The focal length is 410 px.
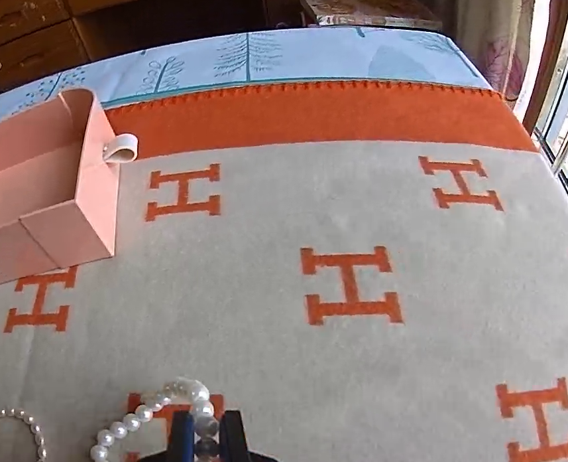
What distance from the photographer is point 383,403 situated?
16.0cm

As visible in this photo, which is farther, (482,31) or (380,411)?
(482,31)

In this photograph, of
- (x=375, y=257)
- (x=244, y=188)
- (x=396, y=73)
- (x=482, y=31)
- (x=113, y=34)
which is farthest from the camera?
(x=113, y=34)

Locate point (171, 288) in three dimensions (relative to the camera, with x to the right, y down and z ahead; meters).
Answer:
(-0.057, 0.029, 0.200)

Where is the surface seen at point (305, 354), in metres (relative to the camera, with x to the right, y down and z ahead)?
(0.011, 0.055, 0.176)

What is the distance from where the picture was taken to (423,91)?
305 millimetres

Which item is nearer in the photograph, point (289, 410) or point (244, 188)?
point (289, 410)

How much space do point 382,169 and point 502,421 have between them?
15.7 cm

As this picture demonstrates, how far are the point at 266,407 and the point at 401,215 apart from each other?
12.8cm

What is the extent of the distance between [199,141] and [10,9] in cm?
100.0

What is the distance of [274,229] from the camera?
22.1 centimetres

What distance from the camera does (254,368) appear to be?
17.2 cm

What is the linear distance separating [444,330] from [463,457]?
0.060 m

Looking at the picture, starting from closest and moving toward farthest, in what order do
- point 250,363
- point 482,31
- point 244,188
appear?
point 250,363, point 244,188, point 482,31

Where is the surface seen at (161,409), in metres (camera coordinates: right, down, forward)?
(-0.053, 0.078, 0.159)

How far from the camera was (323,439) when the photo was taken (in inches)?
5.95

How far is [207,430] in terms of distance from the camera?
0.112 meters

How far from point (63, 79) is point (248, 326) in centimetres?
36.2

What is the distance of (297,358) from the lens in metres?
0.174

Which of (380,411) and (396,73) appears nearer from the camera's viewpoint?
(380,411)

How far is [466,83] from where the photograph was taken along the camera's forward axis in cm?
31.9

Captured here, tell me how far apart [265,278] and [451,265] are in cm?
9.9

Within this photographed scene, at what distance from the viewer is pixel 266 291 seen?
197 millimetres
